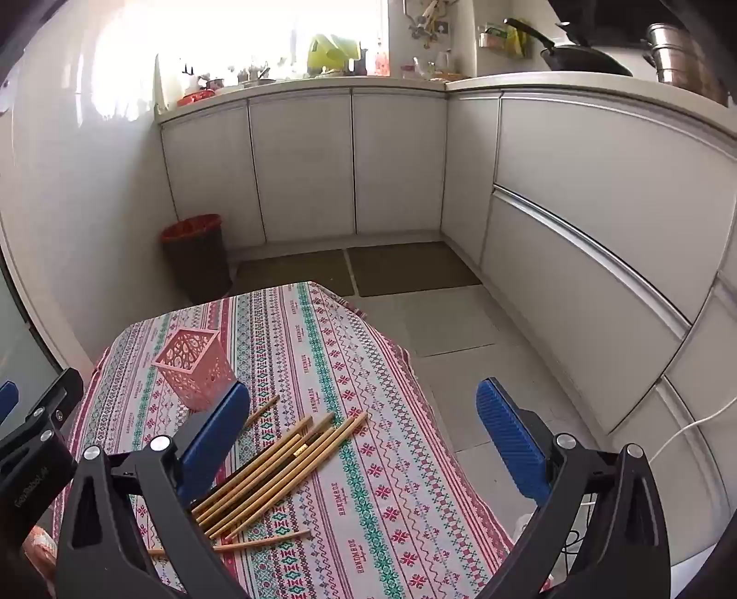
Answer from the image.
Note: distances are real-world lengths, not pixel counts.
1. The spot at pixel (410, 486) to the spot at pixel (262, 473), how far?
About 16.9 cm.
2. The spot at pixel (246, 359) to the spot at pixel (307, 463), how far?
About 21.1 cm.
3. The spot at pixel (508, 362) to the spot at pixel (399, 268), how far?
About 60.0 cm.
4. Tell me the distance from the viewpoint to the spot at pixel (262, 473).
About 27.2 cm.
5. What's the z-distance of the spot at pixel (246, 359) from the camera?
About 42.8 cm.
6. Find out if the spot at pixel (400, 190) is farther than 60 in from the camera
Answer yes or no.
No.
